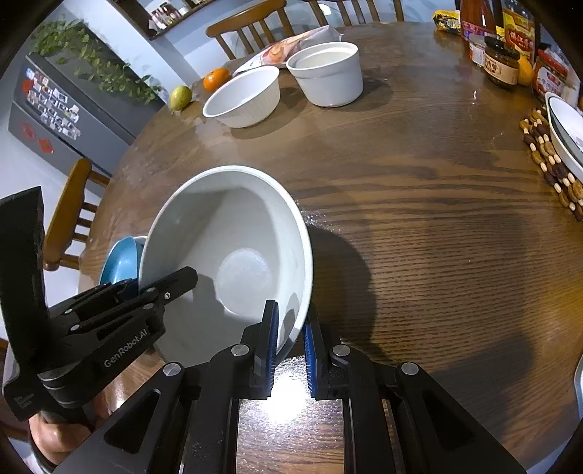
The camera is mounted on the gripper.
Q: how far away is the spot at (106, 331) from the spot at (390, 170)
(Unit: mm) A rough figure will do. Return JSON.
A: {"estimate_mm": 225}
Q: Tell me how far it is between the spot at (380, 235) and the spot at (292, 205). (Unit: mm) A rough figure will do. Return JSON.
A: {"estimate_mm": 78}
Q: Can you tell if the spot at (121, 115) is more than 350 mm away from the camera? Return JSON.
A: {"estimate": true}
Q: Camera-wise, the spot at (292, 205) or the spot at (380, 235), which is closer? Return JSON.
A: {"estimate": "spot at (292, 205)"}
